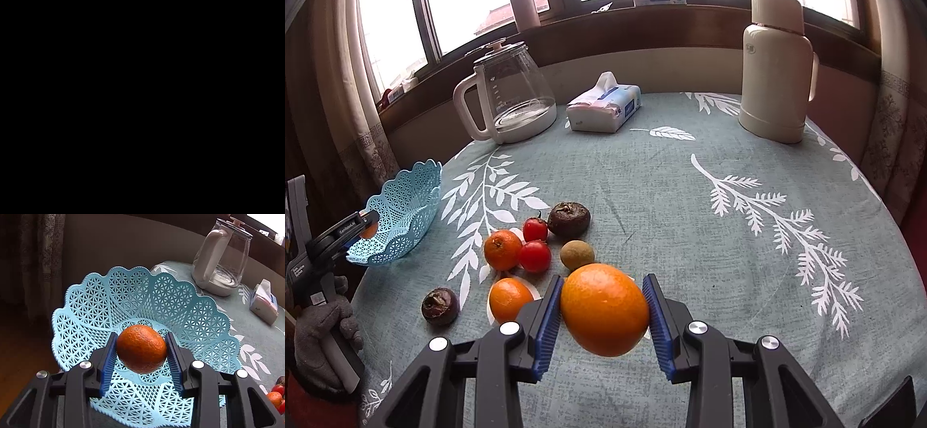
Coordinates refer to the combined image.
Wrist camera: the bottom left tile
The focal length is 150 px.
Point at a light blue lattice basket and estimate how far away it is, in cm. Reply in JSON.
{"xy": [98, 300], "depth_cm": 20.1}
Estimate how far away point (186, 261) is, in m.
0.58
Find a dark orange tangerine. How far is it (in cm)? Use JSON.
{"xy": [142, 349], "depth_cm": 9.6}
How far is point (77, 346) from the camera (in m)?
0.14
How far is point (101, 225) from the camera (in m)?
0.64
